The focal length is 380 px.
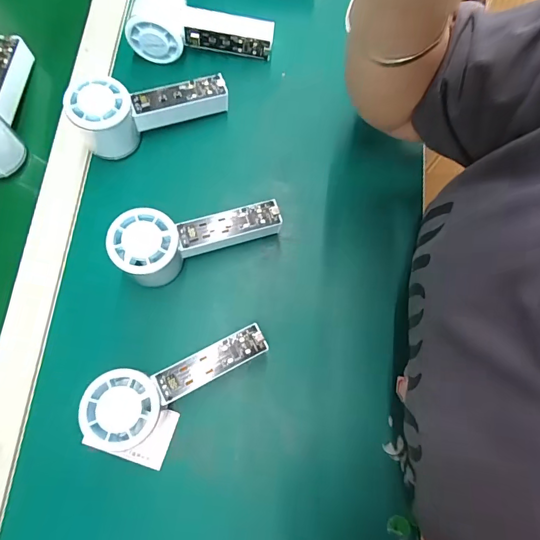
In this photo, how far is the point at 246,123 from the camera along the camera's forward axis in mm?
427

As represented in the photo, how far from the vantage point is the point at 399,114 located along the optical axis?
319 millimetres

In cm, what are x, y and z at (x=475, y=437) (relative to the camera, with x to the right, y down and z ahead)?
(11.3, 9.2, 21.0)

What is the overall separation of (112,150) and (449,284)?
1.116 feet

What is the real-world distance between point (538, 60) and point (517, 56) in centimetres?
1.3

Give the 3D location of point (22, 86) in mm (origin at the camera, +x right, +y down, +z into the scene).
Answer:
(-282, -209, 434)

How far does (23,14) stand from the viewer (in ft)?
3.173

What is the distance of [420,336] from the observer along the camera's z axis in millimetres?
264

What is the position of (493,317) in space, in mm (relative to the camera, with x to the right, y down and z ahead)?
(122, 26, 208)

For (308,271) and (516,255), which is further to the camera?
(308,271)

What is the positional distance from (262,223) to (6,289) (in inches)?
16.10

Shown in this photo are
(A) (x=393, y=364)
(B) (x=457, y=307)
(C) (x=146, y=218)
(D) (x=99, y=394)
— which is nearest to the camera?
(B) (x=457, y=307)

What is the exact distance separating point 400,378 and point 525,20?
282 mm

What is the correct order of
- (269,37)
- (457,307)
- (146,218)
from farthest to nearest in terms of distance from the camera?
(269,37) → (146,218) → (457,307)

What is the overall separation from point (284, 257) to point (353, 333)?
10.4 cm

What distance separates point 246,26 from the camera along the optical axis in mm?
418

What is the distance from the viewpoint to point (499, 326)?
8.04 inches

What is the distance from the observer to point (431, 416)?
23.9 centimetres

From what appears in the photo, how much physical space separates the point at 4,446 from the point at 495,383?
38.5 centimetres

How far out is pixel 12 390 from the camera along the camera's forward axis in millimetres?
359

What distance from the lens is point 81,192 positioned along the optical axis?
0.402 m

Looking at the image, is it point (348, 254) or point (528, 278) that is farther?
point (348, 254)

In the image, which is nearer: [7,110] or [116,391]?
[116,391]
